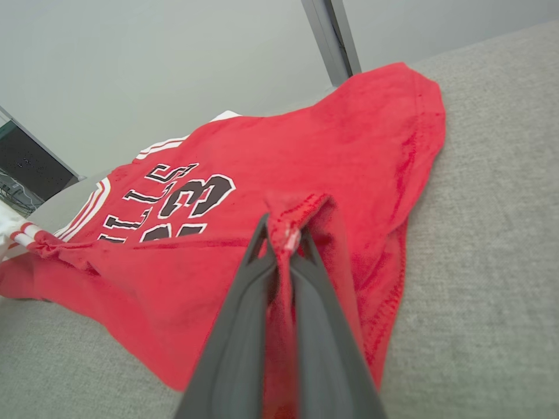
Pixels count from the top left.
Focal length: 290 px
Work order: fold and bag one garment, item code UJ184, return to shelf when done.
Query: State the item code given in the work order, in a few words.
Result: Item code UJ184
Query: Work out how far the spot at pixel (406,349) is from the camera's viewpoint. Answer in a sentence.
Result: It's roughly 10.6 centimeters from the lens.
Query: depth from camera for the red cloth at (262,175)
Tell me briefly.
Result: Somewhere near 21.3 centimeters.
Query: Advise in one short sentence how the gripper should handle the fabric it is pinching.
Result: Keep a firm pinch on the fabric and lift it slowly so it doesn't slip or snag.
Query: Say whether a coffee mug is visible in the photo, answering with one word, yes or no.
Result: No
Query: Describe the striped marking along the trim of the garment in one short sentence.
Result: The trim has white bands with a red stripe running along them.
